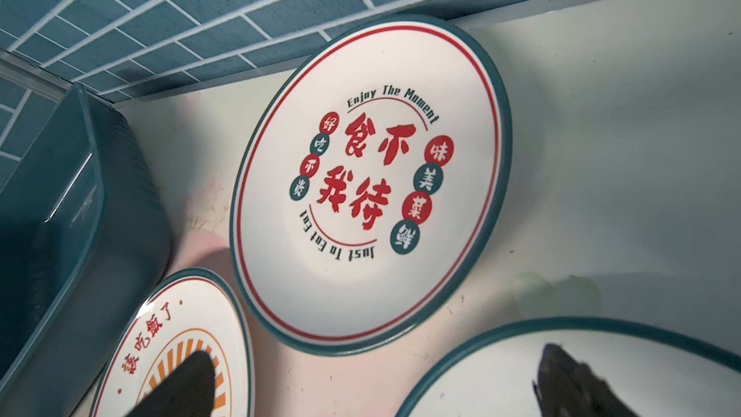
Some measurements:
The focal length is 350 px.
A card covers exactly one half of the image, left or right. Which half must it be if the part of the teal-and-red-rimmed plate at (x=190, y=318) is hidden? Format: JSON
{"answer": "left"}

If the robot shifts sideways to the camera's right, does it go away from or toward the teal-and-red-rimmed plate at (x=190, y=318)? Format: JSON
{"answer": "away from"}

